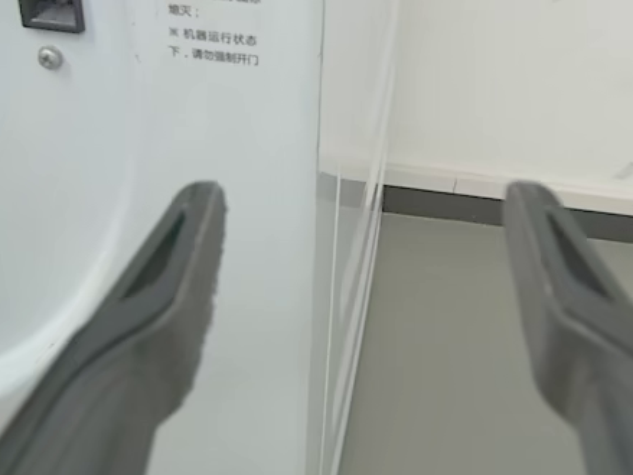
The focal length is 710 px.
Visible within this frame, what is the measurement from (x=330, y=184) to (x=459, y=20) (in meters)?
0.59

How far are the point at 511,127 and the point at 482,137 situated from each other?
3.8 cm

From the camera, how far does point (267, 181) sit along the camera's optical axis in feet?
0.83

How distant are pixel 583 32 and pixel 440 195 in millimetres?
275

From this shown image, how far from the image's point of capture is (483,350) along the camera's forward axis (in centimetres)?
76.9

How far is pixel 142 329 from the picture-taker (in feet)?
0.27

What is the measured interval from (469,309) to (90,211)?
1.939 ft

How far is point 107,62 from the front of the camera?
0.839 feet

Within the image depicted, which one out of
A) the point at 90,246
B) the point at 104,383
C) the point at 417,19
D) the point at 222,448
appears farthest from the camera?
the point at 417,19

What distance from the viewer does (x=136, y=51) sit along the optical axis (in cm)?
23.1

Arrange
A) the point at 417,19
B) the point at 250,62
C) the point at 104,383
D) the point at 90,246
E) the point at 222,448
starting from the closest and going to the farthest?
the point at 104,383, the point at 250,62, the point at 90,246, the point at 222,448, the point at 417,19

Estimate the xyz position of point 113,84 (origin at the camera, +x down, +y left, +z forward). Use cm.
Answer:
(-5.6, 7.5, 26.0)

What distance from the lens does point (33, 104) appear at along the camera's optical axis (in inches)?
10.87

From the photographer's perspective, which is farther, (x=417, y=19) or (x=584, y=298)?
(x=417, y=19)

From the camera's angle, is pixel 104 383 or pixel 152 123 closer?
pixel 104 383

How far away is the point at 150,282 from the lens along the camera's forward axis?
92 mm

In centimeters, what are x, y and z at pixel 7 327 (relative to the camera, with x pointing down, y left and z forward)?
(4.2, 14.8, 35.2)

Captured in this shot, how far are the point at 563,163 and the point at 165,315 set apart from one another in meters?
0.86

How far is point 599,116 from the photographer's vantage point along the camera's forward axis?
2.714ft

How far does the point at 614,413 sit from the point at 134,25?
19.5 centimetres

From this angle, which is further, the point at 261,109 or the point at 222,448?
the point at 222,448

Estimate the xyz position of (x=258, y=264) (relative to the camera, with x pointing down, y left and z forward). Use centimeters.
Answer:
(1.0, 2.2, 27.7)

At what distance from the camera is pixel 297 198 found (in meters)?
0.26
